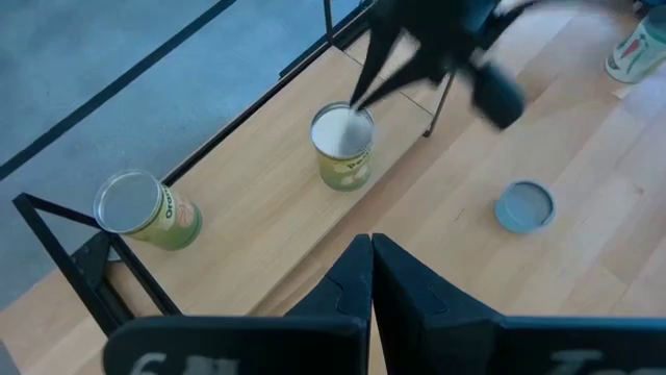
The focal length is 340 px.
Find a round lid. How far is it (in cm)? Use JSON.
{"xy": [128, 197], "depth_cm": 34.6}
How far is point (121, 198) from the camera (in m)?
0.35
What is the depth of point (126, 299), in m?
0.44
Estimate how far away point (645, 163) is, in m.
0.47
